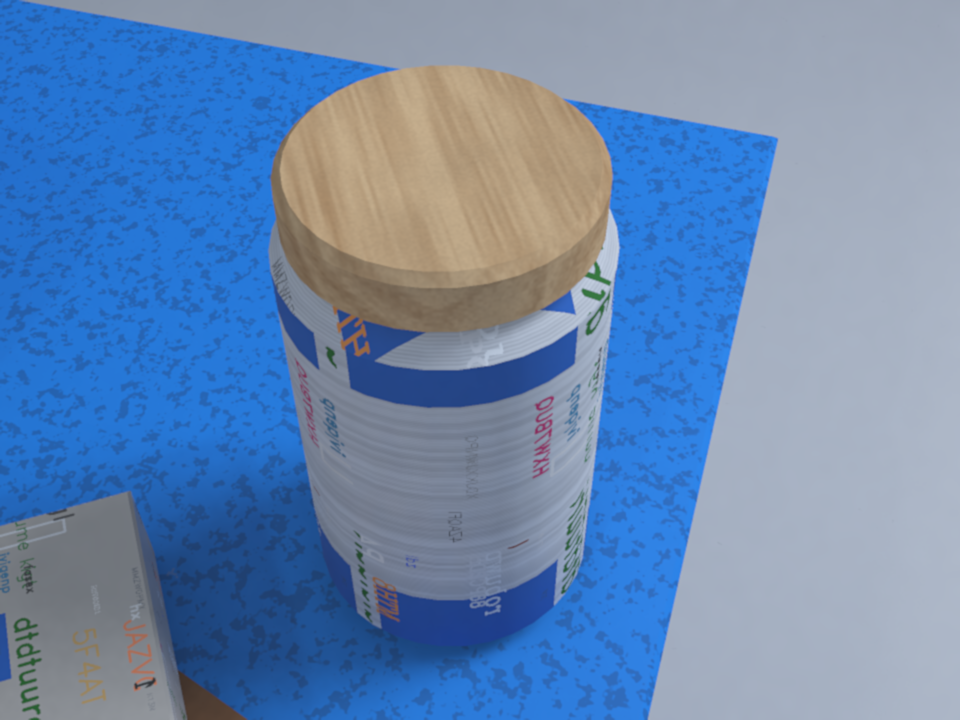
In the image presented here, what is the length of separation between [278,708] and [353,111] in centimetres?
14.5

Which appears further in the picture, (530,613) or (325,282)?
(530,613)

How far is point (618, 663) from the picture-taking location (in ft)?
0.97

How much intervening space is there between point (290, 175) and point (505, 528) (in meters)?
0.09

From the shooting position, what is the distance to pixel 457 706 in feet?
0.94

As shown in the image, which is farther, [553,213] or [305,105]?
[305,105]

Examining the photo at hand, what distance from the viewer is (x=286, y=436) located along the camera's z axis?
342 mm

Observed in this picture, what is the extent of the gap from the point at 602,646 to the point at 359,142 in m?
0.14

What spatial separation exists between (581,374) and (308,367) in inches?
2.11

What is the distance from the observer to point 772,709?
92.4 cm

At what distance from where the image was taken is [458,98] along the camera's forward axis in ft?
0.77

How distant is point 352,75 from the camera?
0.46m

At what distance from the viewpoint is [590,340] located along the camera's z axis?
23.0 cm

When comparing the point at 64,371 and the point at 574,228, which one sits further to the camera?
the point at 64,371

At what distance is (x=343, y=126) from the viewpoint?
22.9 cm

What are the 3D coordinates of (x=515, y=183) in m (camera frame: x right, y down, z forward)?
(0.006, -0.032, 0.218)

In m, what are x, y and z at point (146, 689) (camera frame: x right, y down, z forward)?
(-0.072, 0.071, 0.258)
